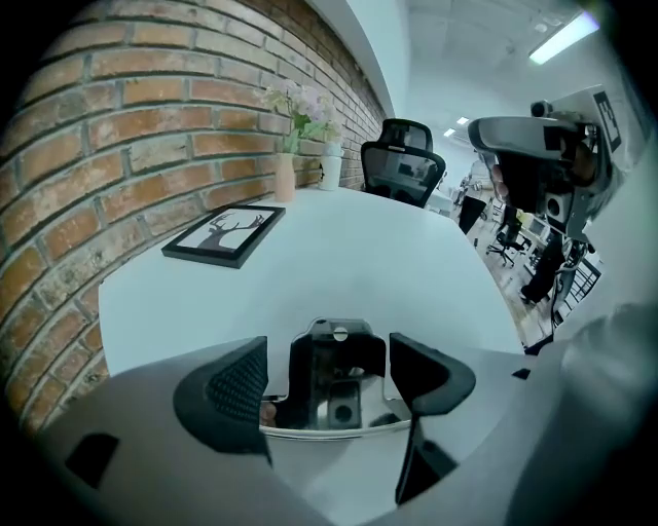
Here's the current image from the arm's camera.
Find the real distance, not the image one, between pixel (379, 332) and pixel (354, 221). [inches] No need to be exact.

Around 10 inches.

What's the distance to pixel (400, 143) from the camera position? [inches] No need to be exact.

Around 26 inches.

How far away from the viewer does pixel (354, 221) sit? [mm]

Around 335 millimeters.

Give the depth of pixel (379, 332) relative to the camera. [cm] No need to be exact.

Around 13 centimeters.

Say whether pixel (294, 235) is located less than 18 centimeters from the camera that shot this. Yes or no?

No.

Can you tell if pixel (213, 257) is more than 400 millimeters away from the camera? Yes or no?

No.

